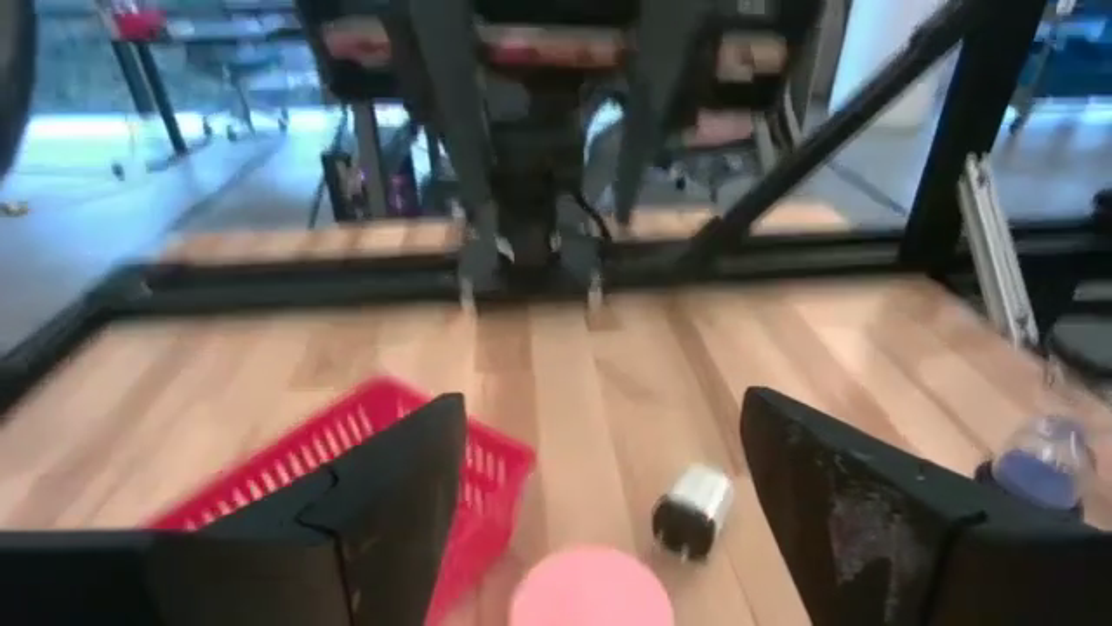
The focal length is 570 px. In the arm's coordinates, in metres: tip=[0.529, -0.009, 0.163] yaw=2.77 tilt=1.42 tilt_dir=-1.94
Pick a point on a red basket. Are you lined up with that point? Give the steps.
Red basket: pixel (379, 402)
Going straight down, the gripper lands: below the picture
Error right in the picture ≈ -0.112 m
Error up in the picture ≈ 0.159 m
Picture right, in the arm's axes = (cos(yaw), sin(yaw)) = (cos(2.77), sin(2.77)) = (-0.932, 0.363)
Picture up, in the arm's axes = (-sin(yaw), cos(yaw)) = (-0.363, -0.932)
Move = error right × picture right + error up × picture up = -0.112 × (-0.932, 0.363) + 0.159 × (-0.363, -0.932) = (0.047, -0.189) m
New position = tip + move = (0.529, -0.009) + (0.047, -0.189) = (0.576, -0.198) m
Distance to move = √(0.047² + (-0.189)²) = 0.195 m
Lined up (within 0.02 m)? 0.195 ≥ 0.02, so no
